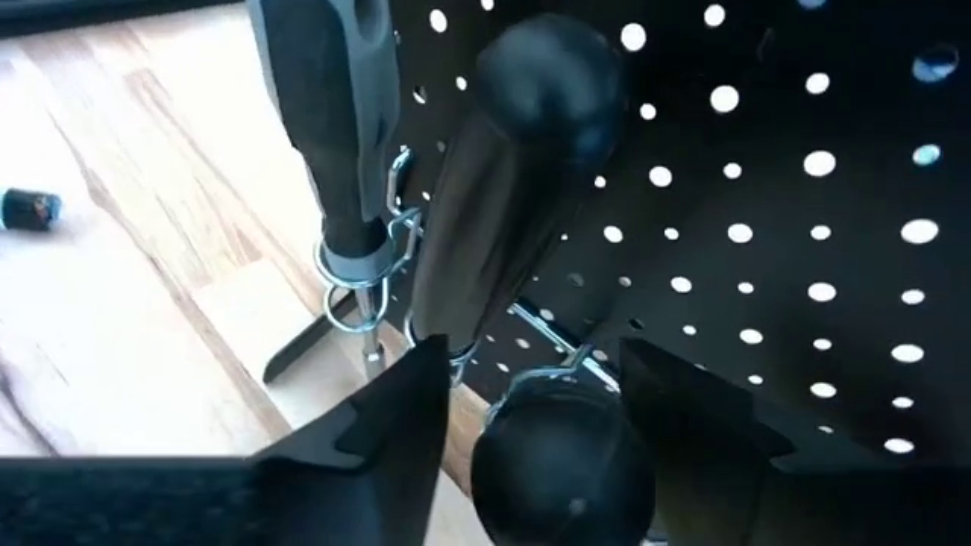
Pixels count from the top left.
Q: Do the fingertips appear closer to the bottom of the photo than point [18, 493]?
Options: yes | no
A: no
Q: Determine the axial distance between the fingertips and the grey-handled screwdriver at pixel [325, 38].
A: 0.5 in
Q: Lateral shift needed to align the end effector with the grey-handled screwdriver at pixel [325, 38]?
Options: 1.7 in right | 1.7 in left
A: 1.7 in left
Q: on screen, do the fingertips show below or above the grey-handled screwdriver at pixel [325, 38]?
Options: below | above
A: below
